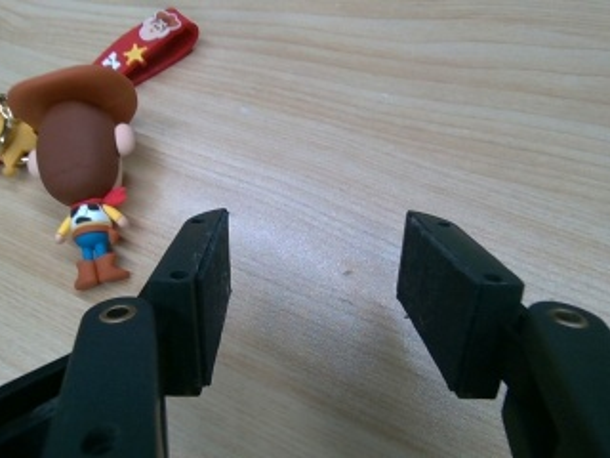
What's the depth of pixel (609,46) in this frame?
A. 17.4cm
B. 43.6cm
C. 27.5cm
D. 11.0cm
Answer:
A. 17.4cm
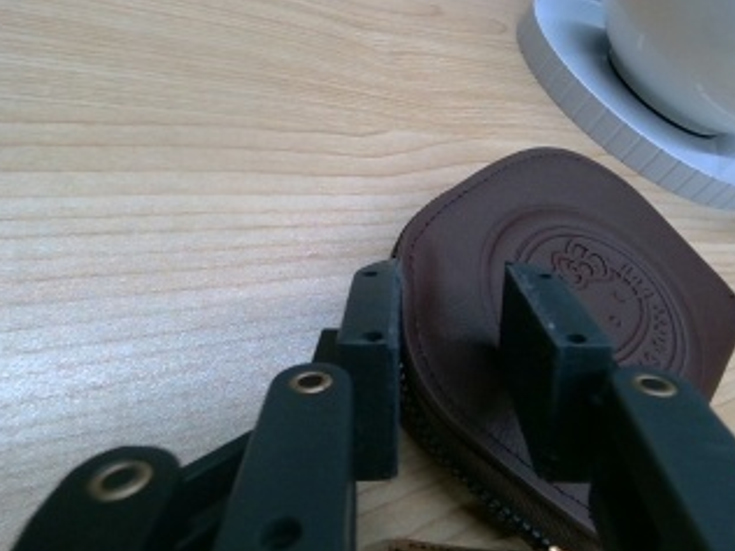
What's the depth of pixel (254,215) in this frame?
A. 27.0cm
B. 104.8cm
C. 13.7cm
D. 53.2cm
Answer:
C. 13.7cm
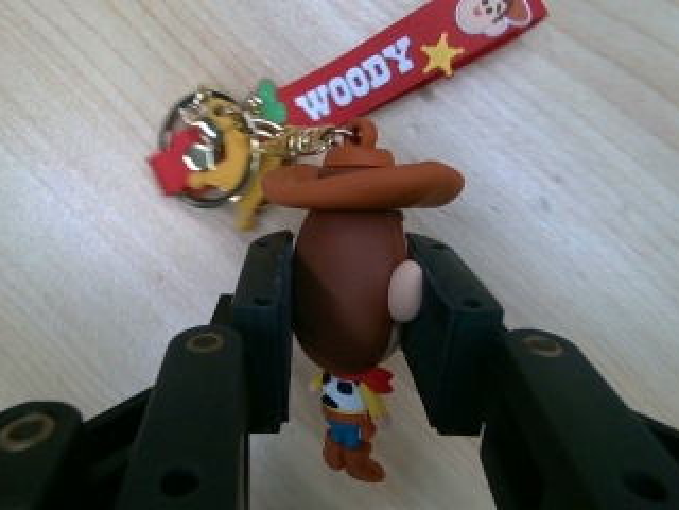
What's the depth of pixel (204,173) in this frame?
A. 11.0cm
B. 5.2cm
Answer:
A. 11.0cm
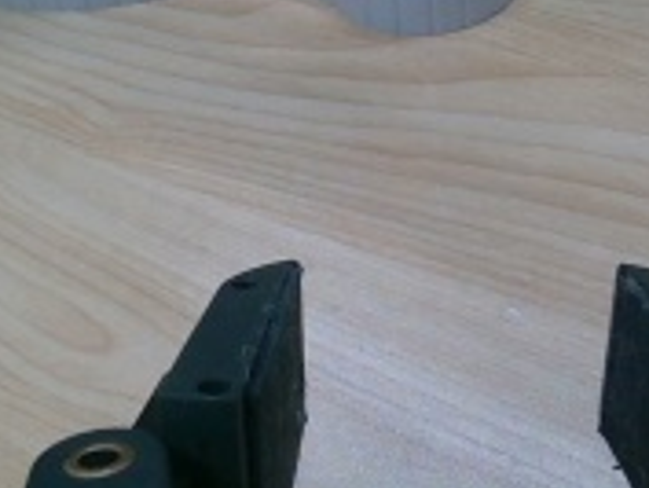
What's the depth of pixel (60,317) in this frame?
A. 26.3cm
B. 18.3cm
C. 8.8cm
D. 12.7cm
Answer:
B. 18.3cm
